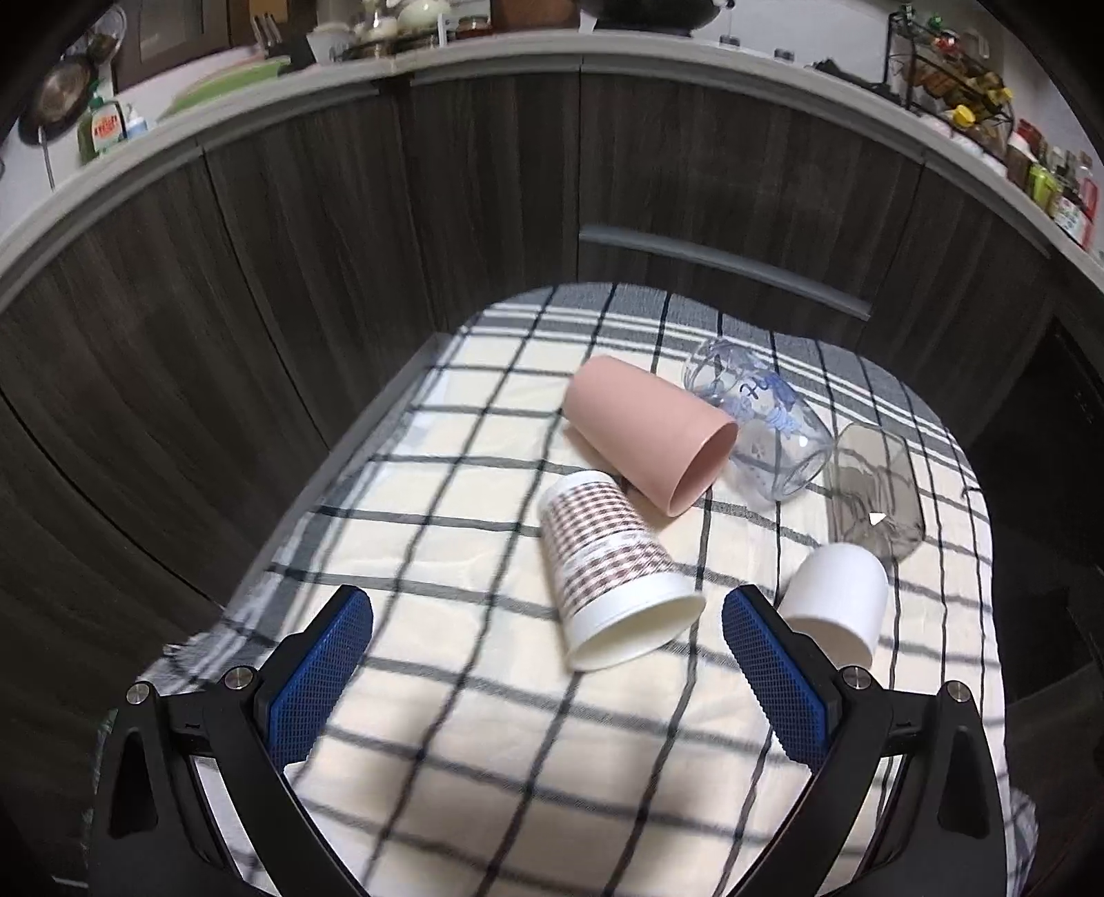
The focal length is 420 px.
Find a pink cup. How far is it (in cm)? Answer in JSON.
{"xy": [653, 432], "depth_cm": 23.9}
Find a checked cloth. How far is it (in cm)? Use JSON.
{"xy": [484, 725], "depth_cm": 19.2}
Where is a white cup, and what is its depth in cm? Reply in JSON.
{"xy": [839, 597], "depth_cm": 16.9}
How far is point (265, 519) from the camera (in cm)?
66.2
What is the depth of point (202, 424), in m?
0.482
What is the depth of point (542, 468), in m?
0.297
